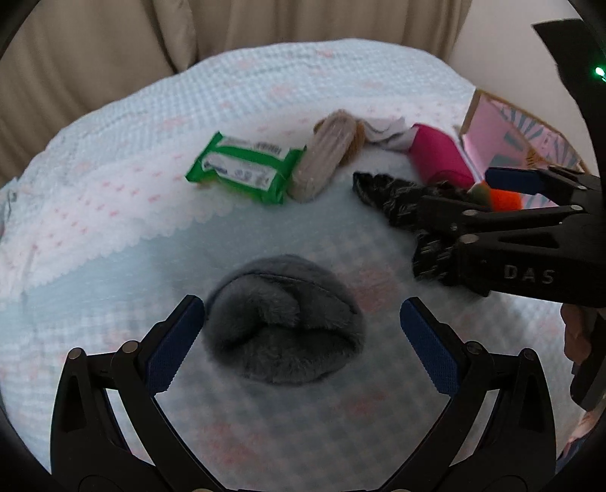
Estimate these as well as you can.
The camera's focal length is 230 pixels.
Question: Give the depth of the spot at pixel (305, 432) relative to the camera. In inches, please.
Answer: Roughly 4.8 in from the viewpoint.

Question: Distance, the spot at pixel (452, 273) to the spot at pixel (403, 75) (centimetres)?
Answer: I get 52.8 cm.

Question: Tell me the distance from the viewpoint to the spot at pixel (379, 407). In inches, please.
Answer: Its depth is about 5.2 in.

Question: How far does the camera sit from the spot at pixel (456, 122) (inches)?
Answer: Approximately 13.8 in.

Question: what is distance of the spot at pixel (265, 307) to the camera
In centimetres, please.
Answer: It's about 13.2 cm away.

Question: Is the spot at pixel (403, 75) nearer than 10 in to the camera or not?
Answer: No

